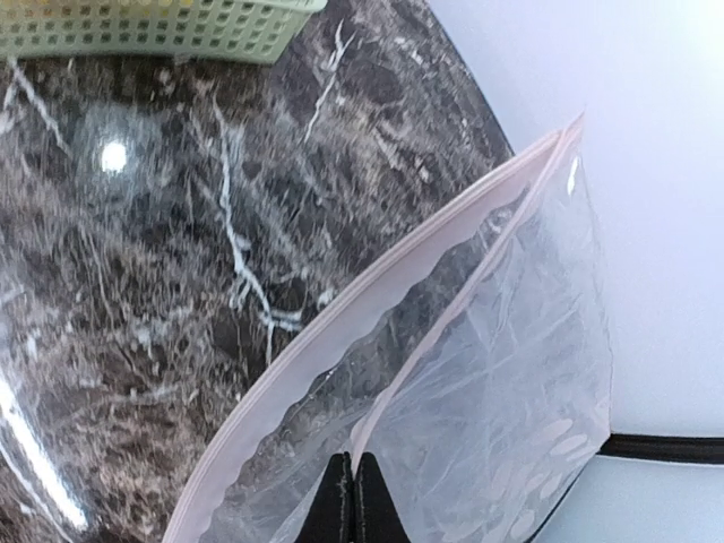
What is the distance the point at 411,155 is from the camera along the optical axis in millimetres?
365

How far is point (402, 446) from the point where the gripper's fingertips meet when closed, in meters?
0.223

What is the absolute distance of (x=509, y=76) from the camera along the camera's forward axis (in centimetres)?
43.7

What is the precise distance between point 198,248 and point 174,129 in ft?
0.312

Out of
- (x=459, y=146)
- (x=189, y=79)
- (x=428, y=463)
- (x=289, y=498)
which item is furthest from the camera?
(x=459, y=146)

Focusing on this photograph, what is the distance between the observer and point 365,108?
35.0 cm

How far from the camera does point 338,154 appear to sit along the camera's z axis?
32.5 centimetres

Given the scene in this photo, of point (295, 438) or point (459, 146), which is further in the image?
point (459, 146)

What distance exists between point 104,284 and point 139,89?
6.04 inches

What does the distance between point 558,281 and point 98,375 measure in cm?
46.2

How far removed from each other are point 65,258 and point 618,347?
25.07 inches

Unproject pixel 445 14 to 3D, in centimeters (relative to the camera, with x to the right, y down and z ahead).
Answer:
(13.3, -36.7, 45.7)

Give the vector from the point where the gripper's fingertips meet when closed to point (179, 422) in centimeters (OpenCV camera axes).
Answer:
(-11.5, 4.8, 13.4)

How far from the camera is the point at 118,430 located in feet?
0.679

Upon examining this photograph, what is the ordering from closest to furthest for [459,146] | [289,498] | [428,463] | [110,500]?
1. [110,500]
2. [289,498]
3. [428,463]
4. [459,146]

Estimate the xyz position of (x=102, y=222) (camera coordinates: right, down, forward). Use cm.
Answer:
(-16.9, -3.4, 22.5)

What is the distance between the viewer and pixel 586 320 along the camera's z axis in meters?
0.441

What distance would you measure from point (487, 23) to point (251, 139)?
0.369 m

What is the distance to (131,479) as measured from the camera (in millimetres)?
204

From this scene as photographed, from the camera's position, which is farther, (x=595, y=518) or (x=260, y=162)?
(x=595, y=518)

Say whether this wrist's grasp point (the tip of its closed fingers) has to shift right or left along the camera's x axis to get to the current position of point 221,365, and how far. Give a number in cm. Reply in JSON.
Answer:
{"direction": "left", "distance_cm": 8.9}

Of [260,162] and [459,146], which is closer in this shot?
[260,162]

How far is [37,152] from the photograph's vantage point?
206mm

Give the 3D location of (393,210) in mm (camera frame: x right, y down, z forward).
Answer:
(37, -55, 342)

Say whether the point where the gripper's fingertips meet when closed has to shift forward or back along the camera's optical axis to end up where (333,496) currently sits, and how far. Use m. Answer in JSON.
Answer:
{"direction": "back", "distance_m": 0.022}

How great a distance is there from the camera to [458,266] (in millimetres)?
357

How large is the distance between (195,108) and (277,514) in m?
0.314
